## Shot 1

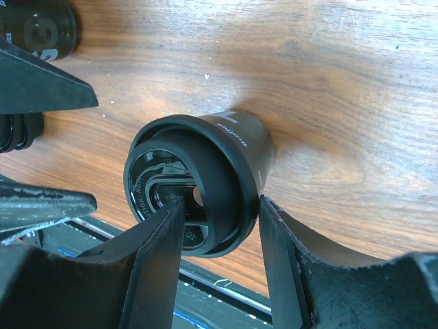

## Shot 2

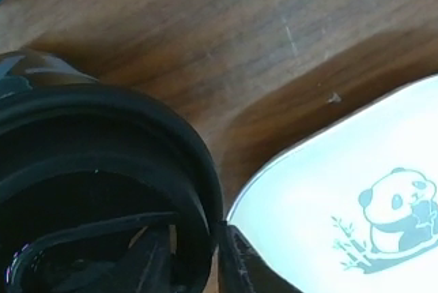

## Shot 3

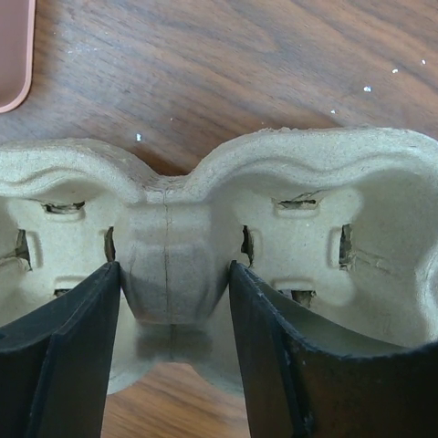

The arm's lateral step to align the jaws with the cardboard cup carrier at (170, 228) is 0.001 m left.
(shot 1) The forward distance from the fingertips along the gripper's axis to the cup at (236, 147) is 0.014 m.
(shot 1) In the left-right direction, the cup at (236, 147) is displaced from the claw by 0.007 m right.
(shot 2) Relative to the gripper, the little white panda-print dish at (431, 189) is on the right.
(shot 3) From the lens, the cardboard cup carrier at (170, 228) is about 0.127 m away.
